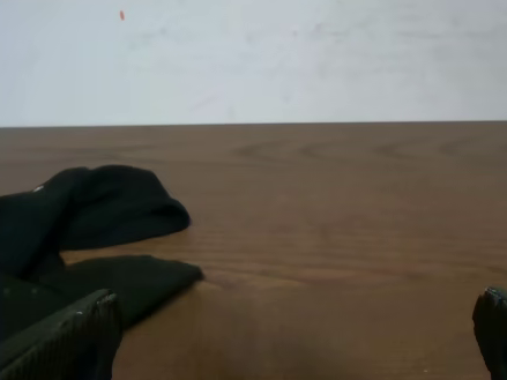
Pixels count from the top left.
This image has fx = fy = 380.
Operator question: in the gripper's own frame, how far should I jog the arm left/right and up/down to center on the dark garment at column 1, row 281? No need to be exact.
left: 0.20m, down: 0.10m
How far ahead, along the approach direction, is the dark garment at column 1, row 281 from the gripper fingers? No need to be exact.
0.12m
